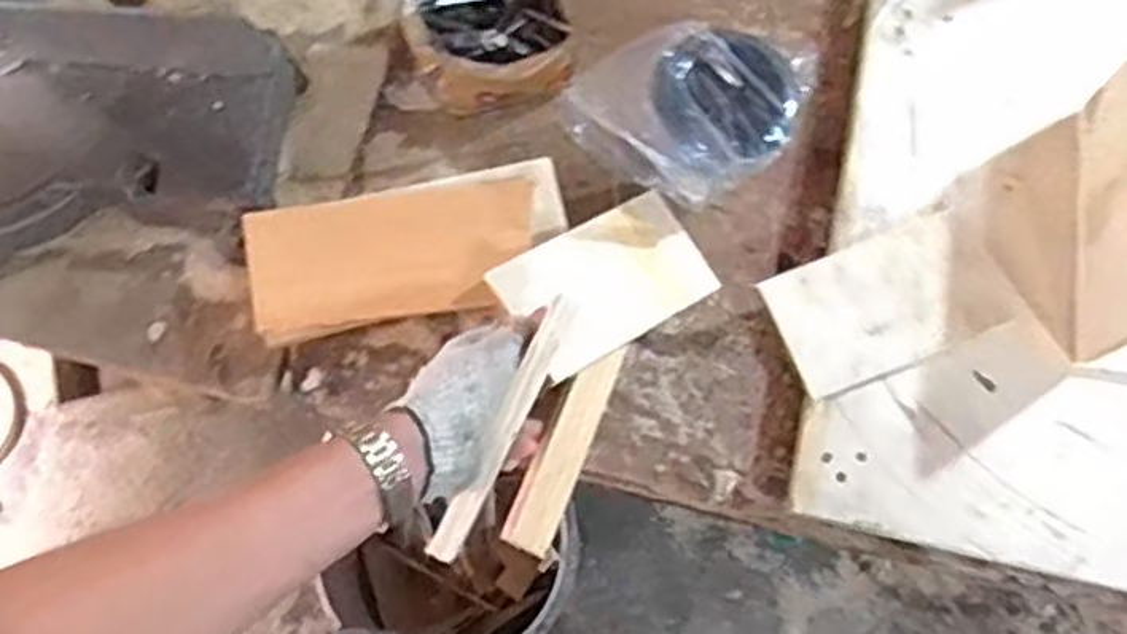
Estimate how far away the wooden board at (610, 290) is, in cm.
69.0
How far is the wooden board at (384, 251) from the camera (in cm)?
69.4
